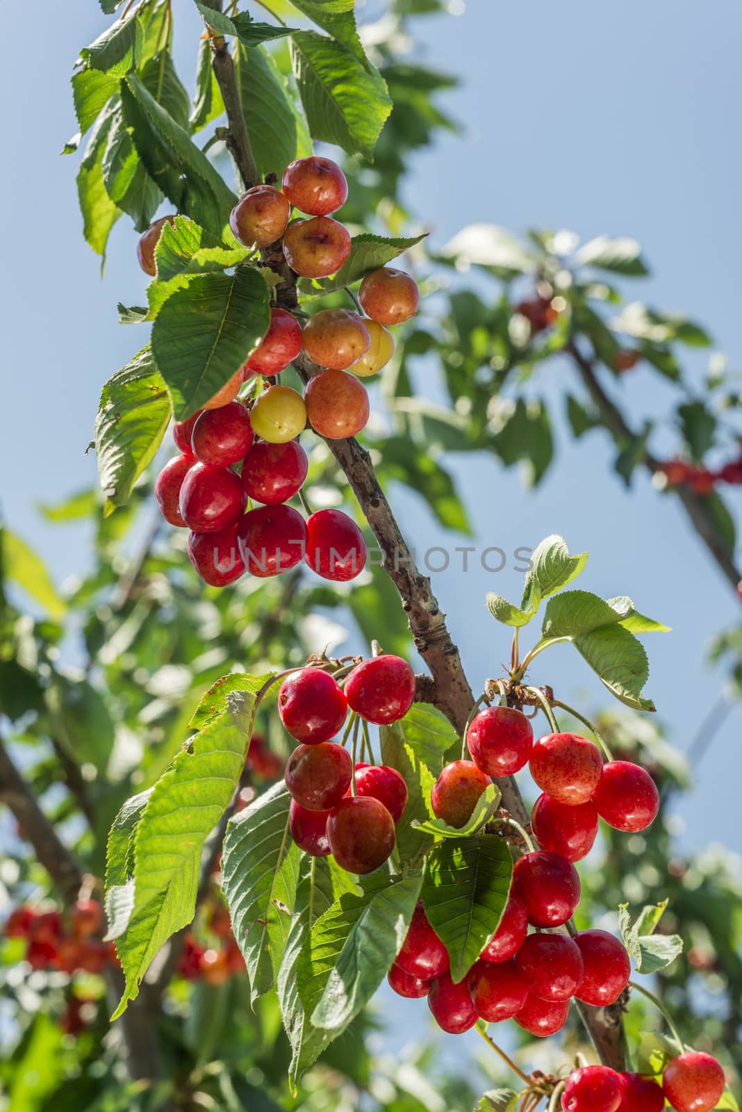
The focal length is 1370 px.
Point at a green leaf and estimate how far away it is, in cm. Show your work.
Position in the image: (129, 427)
Edge pixels: (107, 514), (146, 347)
Size in pixels = √((146 - 107)² + (514 - 347)²) = 171 px
True size ≈ 6.0 cm
Distance = focal length × true size / size in pixels = 1370 × 6.0 / 171 = 48.1 cm
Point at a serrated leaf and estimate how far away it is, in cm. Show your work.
Position in the image: (208, 333)
Edge pixels: (174, 409), (249, 270)
Size in pixels = √((249 - 174)² + (409 - 270)²) = 158 px
True size ≈ 5.0 cm
Distance = focal length × true size / size in pixels = 1370 × 5.0 / 158 = 43.4 cm
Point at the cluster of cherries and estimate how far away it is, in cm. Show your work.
Position in the image: (331, 770)
Edge pixels: (342, 867), (356, 665)
Size in pixels = √((356 - 342)² + (867 - 665)²) = 202 px
True size ≈ 6.9 cm
Distance = focal length × true size / size in pixels = 1370 × 6.9 / 202 = 46.8 cm
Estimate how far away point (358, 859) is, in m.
0.446
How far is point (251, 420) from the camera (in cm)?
48.1
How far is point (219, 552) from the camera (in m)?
0.493
